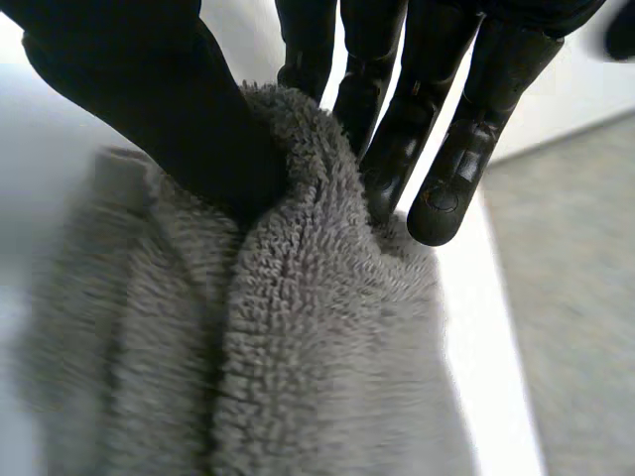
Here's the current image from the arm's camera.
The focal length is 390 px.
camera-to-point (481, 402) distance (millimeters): 501
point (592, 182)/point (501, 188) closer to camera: point (592, 182)
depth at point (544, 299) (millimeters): 667
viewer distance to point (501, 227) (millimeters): 774
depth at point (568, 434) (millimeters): 566
